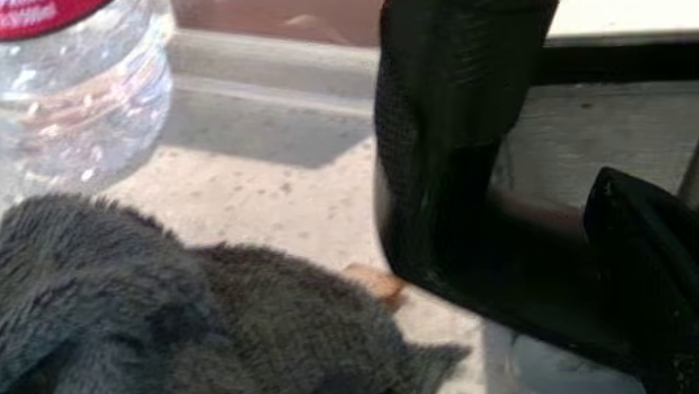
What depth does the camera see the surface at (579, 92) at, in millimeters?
277 mm
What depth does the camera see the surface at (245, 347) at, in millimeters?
191 mm
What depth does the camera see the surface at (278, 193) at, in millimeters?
263 mm
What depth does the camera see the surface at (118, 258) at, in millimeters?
169 mm
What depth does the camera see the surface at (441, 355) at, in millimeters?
217 mm
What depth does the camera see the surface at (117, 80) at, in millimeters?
249 mm
